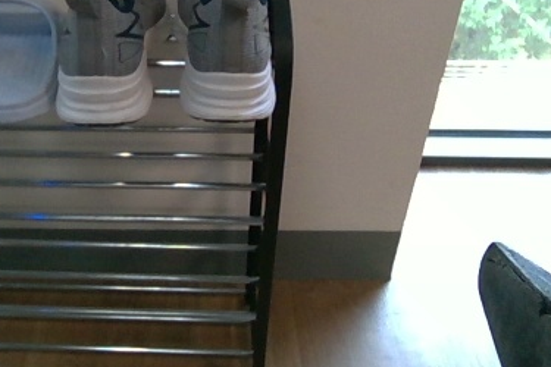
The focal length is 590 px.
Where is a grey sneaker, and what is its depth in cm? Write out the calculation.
Location: (116, 2)
Edge pixels: (60, 33), (143, 46)
Span in pixels = √((143 - 60)² + (46 - 33)²) = 84 px
True span ≈ 7.0 cm
Distance = focal length × true span / span in pixels = 590 × 7.0 / 84 = 49.2 cm
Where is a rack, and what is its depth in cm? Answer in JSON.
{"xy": [162, 316], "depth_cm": 90.9}
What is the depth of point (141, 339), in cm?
88.2
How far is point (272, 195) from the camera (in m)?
0.56
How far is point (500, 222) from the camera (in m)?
1.13
